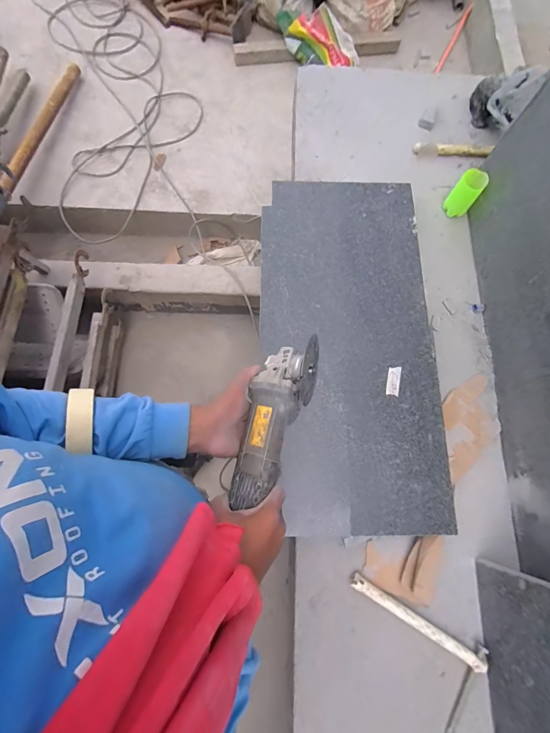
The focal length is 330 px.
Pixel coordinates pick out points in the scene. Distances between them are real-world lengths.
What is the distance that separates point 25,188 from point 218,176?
0.92m

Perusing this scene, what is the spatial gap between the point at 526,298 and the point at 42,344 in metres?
1.46

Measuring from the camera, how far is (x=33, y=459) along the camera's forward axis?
0.22m

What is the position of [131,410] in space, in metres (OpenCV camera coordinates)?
(-0.167, 0.051, 0.386)

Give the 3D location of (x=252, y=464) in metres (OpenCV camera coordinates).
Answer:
(-0.030, 0.131, 0.438)

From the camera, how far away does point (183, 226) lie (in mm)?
1573

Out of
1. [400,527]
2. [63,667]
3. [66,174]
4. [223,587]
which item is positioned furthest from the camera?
[66,174]

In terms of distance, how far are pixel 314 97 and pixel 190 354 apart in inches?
39.63

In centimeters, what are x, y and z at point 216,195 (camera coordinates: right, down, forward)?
(-26.8, -78.7, 151.9)

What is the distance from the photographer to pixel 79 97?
5.417 feet

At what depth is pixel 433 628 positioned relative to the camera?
1.881ft

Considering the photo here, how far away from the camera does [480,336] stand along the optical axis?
73.3 cm

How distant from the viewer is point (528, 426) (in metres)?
0.61

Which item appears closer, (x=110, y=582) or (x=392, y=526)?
(x=110, y=582)

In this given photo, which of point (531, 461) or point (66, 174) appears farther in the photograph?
point (66, 174)

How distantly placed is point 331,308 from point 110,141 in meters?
1.55

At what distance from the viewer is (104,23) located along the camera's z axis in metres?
1.80

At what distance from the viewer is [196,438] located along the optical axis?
0.42 meters

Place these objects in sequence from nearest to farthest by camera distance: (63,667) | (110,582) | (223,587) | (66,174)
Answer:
(63,667), (110,582), (223,587), (66,174)

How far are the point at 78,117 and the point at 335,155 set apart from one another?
5.181 ft

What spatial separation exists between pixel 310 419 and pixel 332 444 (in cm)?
6.2

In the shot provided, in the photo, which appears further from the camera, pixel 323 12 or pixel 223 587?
pixel 323 12

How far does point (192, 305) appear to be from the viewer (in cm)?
143.1
